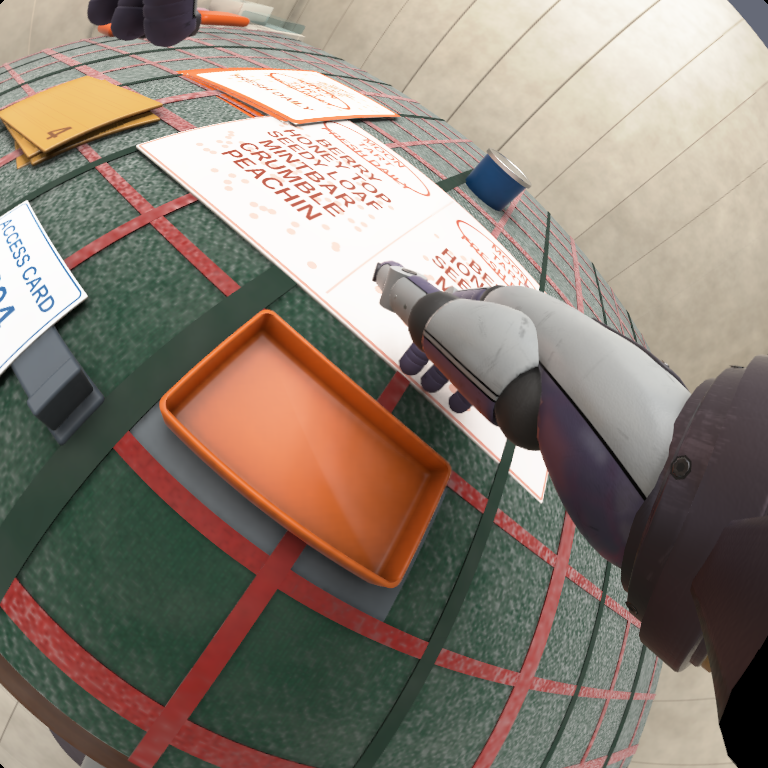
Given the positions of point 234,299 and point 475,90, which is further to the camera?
point 475,90

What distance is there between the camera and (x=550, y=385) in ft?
0.224

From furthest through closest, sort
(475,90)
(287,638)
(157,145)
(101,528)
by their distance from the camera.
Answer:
(475,90), (157,145), (287,638), (101,528)

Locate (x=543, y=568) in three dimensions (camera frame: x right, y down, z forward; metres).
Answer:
(0.135, 0.156, 0.222)

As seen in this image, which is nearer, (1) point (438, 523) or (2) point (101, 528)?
(2) point (101, 528)

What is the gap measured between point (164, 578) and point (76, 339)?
0.441 feet

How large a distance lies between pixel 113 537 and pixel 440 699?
209mm

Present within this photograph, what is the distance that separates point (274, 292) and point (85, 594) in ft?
0.681

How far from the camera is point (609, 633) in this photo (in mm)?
233

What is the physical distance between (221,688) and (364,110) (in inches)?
28.88

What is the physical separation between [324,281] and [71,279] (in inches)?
6.94

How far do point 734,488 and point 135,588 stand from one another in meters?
0.192

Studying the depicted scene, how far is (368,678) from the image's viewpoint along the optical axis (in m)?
0.127

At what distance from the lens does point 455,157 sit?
22.69 inches

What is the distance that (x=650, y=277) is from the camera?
1.264m

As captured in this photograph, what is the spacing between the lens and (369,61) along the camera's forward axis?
1.138 meters

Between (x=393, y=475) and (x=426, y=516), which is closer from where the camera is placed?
(x=426, y=516)

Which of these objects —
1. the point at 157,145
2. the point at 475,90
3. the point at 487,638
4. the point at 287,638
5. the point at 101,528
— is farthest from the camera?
the point at 475,90

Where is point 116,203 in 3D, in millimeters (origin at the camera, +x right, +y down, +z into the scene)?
(-203, -137, 160)

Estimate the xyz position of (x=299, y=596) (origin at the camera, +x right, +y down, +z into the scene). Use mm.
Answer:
(-42, 105, 133)

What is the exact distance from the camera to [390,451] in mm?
189

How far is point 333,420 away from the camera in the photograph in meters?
0.179

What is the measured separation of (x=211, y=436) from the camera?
5.54 inches
